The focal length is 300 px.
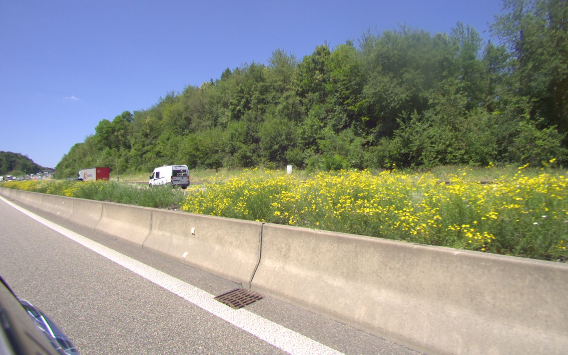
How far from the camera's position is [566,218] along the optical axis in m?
2.40

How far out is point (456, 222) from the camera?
113 inches

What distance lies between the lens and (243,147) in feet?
147

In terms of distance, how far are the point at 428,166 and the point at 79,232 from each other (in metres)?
27.1

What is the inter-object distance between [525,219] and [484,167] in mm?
24941

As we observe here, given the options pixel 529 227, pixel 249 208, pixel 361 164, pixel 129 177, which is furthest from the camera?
pixel 129 177

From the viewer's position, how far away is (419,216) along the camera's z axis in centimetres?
310

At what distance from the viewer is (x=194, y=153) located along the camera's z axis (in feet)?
182

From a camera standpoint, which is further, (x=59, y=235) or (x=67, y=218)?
(x=67, y=218)

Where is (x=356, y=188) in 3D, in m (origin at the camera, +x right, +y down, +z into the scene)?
(0.99, 0.15, 3.79)

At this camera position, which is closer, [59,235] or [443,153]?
[59,235]

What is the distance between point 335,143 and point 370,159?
26.6 feet

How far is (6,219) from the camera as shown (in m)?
12.1

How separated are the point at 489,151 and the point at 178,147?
182ft

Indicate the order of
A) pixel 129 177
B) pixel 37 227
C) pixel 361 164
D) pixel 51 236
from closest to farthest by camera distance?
pixel 51 236, pixel 37 227, pixel 361 164, pixel 129 177

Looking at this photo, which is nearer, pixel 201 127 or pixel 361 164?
pixel 361 164

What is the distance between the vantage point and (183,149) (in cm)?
5502

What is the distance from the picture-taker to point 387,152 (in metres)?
29.0

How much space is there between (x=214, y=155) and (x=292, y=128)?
1777cm

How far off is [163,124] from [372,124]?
57696 mm

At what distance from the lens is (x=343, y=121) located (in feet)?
129

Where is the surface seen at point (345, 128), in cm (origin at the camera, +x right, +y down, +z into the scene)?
(917, -650, 4083)

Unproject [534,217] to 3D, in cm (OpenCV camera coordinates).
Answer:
(231, 36, 268)
